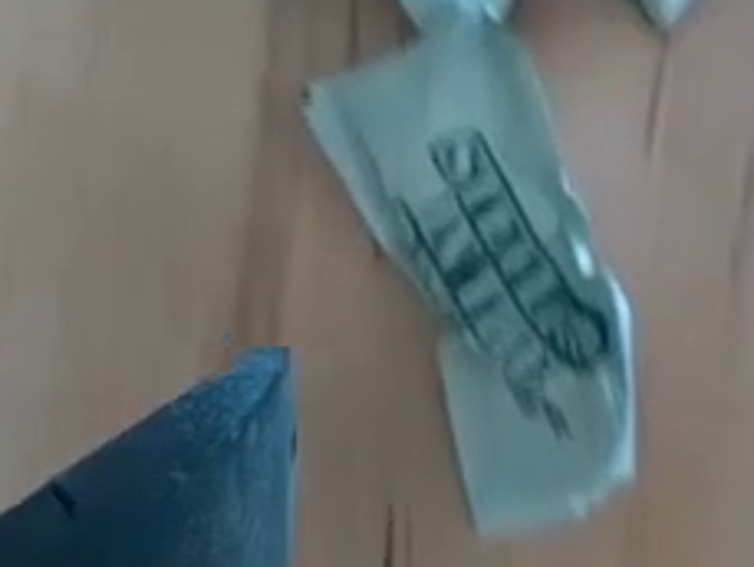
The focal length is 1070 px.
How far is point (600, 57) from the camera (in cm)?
13.2
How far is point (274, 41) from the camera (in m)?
0.133
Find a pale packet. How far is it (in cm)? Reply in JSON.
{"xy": [429, 123], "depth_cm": 12.4}
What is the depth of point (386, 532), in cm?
12.6
